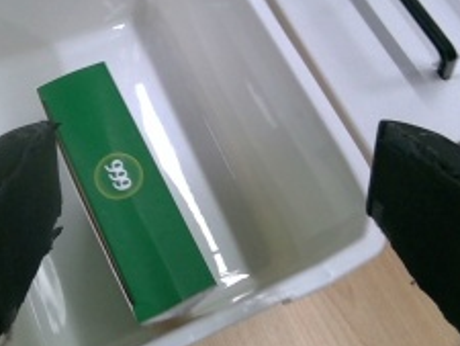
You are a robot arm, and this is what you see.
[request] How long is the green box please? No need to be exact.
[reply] Roughly 0.09 meters
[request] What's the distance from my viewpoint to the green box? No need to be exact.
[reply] Roughly 0.15 meters
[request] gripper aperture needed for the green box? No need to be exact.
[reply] Roughly 0.03 meters
